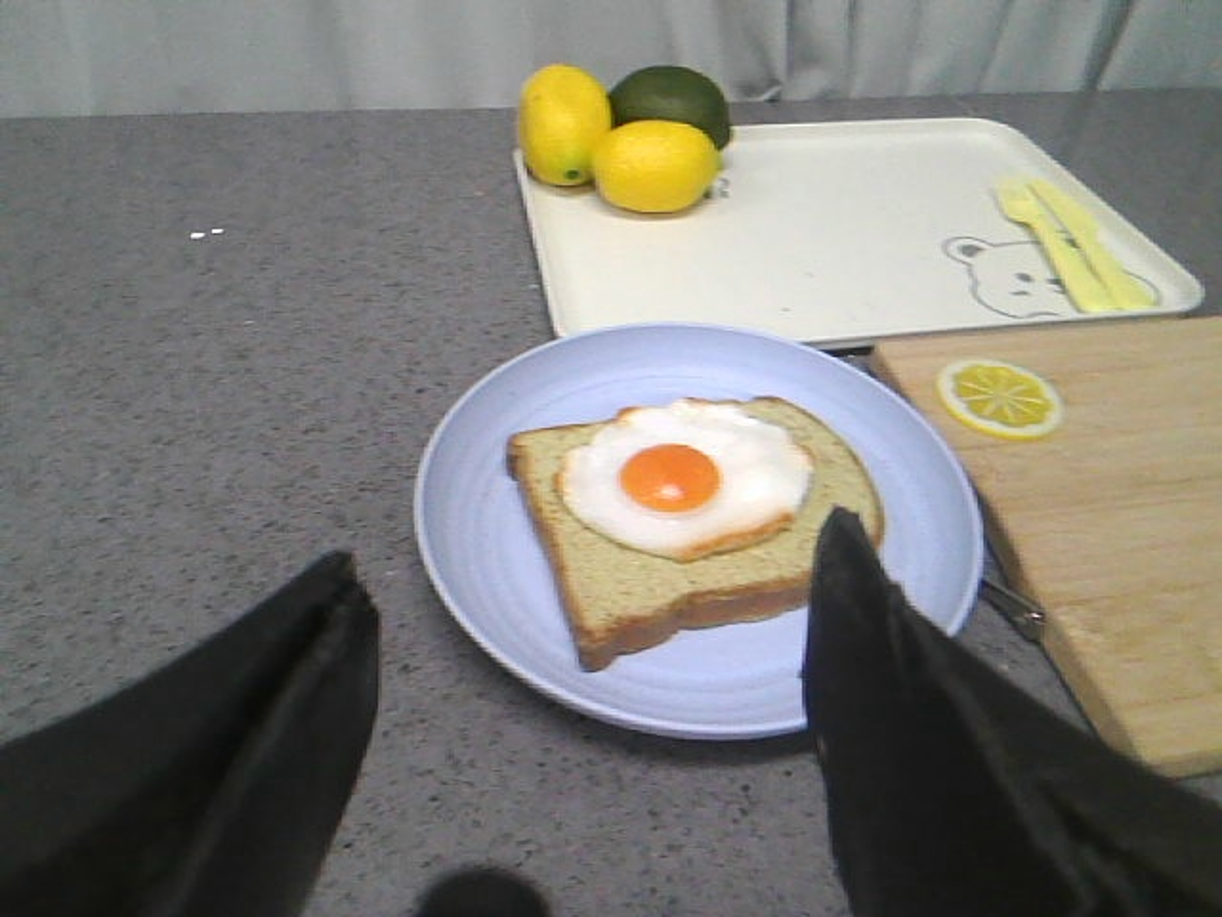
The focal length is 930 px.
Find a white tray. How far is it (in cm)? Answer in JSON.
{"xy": [846, 234], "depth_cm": 60.2}
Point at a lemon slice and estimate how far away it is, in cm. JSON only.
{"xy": [995, 396], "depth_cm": 45.2}
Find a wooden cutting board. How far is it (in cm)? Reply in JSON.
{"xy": [1104, 507], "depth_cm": 40.2}
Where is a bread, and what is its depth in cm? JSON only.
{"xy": [625, 597], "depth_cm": 34.5}
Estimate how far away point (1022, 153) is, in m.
0.693
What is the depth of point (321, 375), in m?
0.474
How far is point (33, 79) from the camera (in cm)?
66.6
